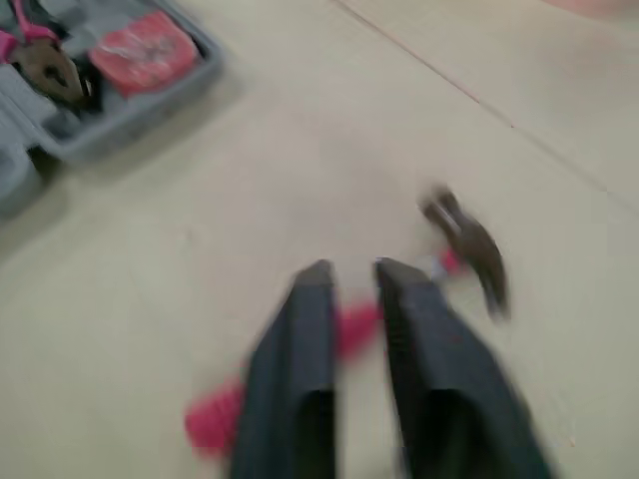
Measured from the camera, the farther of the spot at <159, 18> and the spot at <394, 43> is the spot at <394, 43>.
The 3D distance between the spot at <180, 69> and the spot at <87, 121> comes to 6.2cm.
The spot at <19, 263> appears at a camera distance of 19.6cm.
